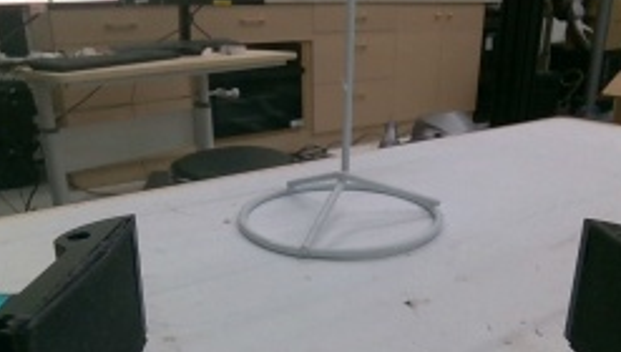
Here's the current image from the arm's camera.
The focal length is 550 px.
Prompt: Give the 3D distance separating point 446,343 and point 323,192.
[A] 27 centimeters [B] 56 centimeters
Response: A

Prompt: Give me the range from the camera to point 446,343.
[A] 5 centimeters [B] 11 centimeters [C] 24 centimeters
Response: C

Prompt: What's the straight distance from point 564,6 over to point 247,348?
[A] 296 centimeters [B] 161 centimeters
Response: A

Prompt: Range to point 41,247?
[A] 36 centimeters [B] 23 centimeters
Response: A

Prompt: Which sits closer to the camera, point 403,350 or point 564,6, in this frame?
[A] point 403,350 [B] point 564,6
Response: A

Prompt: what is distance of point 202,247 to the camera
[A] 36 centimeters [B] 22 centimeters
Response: A

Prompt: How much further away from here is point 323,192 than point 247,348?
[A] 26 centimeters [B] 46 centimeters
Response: A

